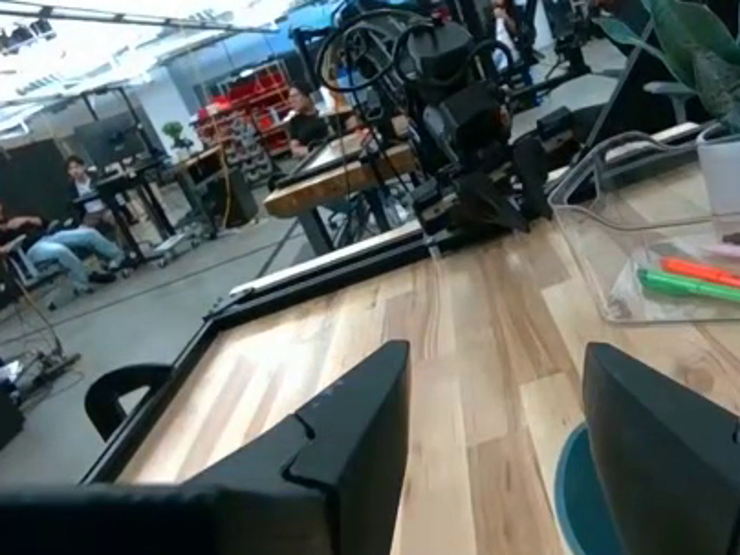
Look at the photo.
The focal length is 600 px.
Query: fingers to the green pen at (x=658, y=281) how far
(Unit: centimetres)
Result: 40.2 cm
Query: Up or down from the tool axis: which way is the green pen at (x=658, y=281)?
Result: down
